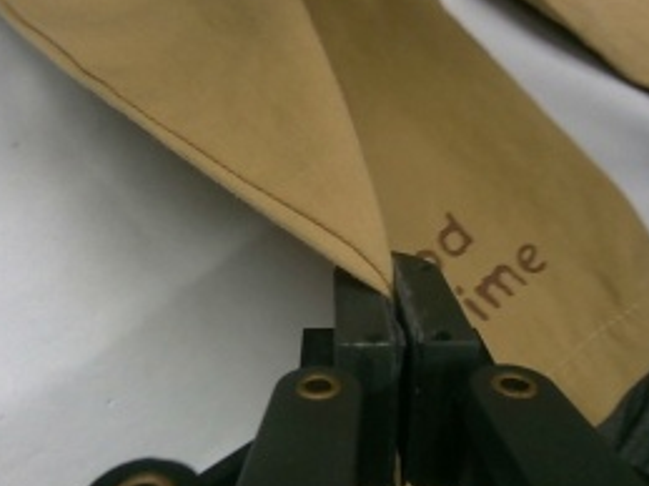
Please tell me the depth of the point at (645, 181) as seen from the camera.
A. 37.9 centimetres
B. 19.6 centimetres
B

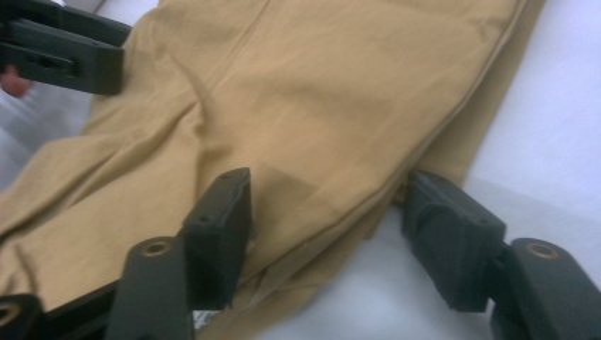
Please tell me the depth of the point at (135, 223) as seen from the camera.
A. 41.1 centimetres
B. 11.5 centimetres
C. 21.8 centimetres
B

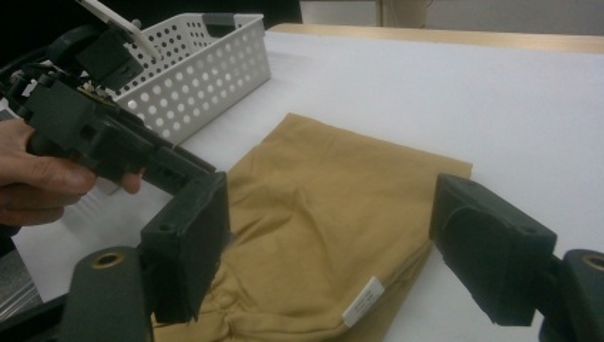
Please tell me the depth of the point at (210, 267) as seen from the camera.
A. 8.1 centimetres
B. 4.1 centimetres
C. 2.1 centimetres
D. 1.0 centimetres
A

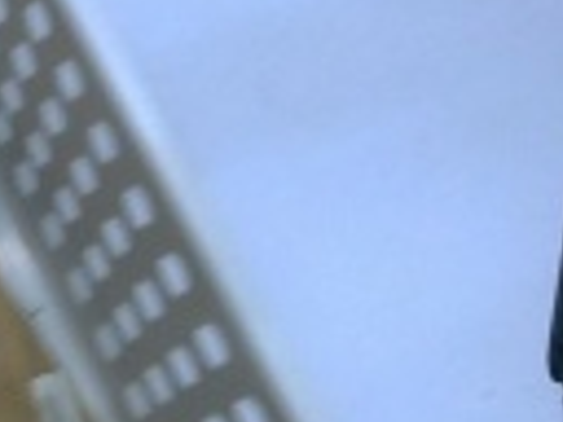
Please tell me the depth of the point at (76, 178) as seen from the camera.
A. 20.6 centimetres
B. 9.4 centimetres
A

